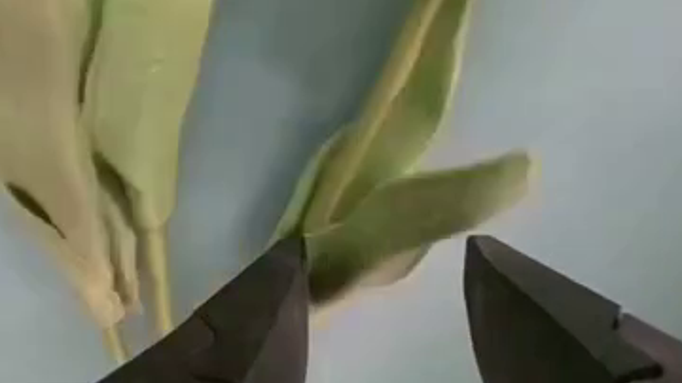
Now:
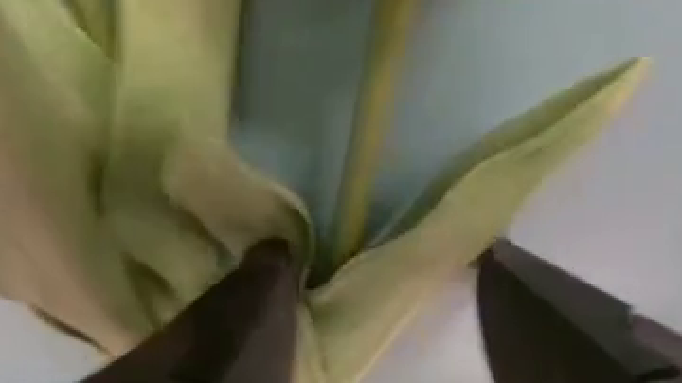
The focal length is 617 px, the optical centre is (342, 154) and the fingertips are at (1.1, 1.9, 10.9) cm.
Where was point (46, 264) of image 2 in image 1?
[35, 137]
